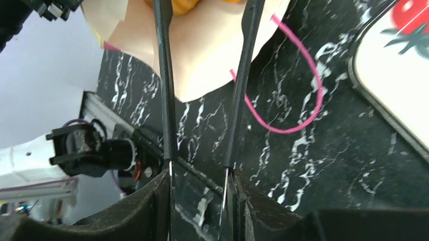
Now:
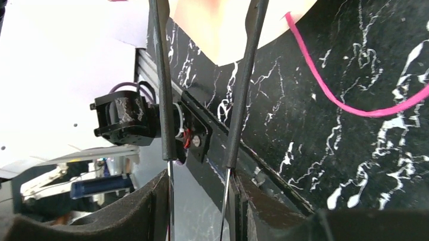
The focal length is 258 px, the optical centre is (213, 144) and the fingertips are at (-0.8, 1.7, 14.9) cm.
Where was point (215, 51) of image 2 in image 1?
[184, 86]
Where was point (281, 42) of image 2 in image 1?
[224, 90]
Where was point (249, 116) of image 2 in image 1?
[199, 146]
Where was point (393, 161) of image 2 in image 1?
[302, 166]
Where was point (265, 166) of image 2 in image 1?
[212, 186]
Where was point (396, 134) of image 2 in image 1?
[302, 149]
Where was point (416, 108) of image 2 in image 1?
[311, 131]
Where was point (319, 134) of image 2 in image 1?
[254, 154]
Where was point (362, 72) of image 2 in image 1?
[279, 110]
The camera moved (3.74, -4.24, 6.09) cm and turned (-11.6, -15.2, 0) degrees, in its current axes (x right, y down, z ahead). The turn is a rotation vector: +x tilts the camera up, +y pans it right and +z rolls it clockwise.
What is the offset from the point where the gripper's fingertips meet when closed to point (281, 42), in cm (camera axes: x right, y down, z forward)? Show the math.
Same point in image 1: (224, 90)
Lens distortion: small, but the parallax is too slight for a reliable depth
Estimated depth ~ 26.7 cm
Right of the camera ~ 7.1 cm
Down from the camera ~ -10.7 cm
Offset = (right, down, depth) - fingertips = (7.1, -10.7, 26.7) - (-0.8, 1.7, 14.9) = (7.9, -12.4, 11.8) cm
Between the fingers? no
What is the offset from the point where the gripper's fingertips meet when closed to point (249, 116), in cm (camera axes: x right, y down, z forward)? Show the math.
Same point in image 1: (199, 146)
Lens distortion: small
With the camera's turn undone = (199, 146) rotated by (11.6, 15.2, 0) degrees = (269, 92)
Disparity in y = 92 - 116 = -24 px
Pixels from centre = 92 - 144 = -52 px
Depth = (focal length * move down - pixels from centre * move ahead) / disparity = (258 * (-4.24) - (-52) * 6.09) / (-24) = (-1093.92 - (-316.68)) / (-24) = -777.24 / (-24) = 32.4 cm
Right of the camera = (x - centre x) * depth / focal length = (249 - 213) * 32.4 / 258 = 4.5 cm
Down from the camera = (y - centre y) * depth / focal length = (116 - 144) * 32.4 / 258 = -3.5 cm
Offset = (right, down, depth) - fingertips = (4.5, -3.5, 32.4) - (-0.8, 1.7, 14.9) = (5.3, -5.2, 17.5) cm
Between the fingers? no
